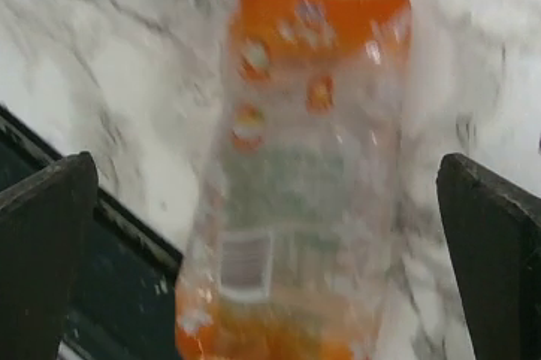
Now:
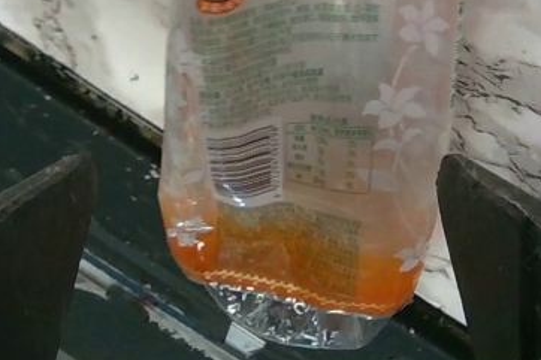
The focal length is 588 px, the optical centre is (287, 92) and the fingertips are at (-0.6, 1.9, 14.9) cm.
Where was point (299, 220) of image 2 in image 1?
[278, 316]
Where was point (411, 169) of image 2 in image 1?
[362, 279]
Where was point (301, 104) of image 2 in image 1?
[289, 221]
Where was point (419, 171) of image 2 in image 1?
[367, 280]
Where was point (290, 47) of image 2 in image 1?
[286, 178]
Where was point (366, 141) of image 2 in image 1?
[332, 253]
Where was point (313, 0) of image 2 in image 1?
[303, 149]
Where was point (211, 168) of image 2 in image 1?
[221, 265]
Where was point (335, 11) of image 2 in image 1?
[316, 158]
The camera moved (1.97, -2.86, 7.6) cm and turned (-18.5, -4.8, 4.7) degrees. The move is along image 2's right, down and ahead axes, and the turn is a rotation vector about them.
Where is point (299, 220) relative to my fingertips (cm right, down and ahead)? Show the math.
Match in image 1: (278, 316)
Lens distortion: small
Without the rotation = (278, 316) rotated by (18.5, 4.8, -4.7) degrees = (336, 115)
Disparity in y = 115 − 220 = -105 px
Pixels from centre = 115 − 92 = 23 px
Depth = (focal length × move down − pixels from centre × move ahead) / disparity = (588 × (-2.86) − 23 × 7.6) / (-105) = (-1681.68 − 174.8) / (-105) = -1856.48 / (-105) = 17.7 cm
Right of the camera = (x − centre x) × depth / focal length = (299 − 287) × 17.7 / 588 = 0.4 cm
Down from the camera = (y − centre y) × depth / focal length = (220 − 92) × 17.7 / 588 = 3.9 cm
From the fingertips = (right, down, depth) − fingertips = (0.4, 3.9, 17.7) − (-0.6, 1.9, 14.9) = (1.0, 2.0, 2.8) cm
Would closing now pinch that exact spot? no
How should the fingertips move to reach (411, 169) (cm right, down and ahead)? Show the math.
Match in image 1: (362, 279)
Lens distortion: small
Without the rotation = (362, 279) rotated by (18.5, 4.8, -4.7) degrees = (415, 76)
Disparity in y = 76 − 169 = -93 px
Pixels from centre = 76 − 92 = -16 px
Depth = (focal length × move down − pixels from centre × move ahead) / disparity = (588 × (-2.86) − (-16) × 7.6) / (-93) = (-1681.68 − (-121.6)) / (-93) = -1560.08 / (-93) = 16.8 cm
Right of the camera = (x − centre x) × depth / focal length = (411 − 287) × 16.8 / 588 = 3.5 cm
Down from the camera = (y − centre y) × depth / focal length = (169 − 92) × 16.8 / 588 = 2.2 cm
From the fingertips = (right, down, depth) − fingertips = (3.5, 2.2, 16.8) − (-0.6, 1.9, 14.9) = (4.1, 0.3, 1.9) cm
Would closing now pinch that exact spot? maybe
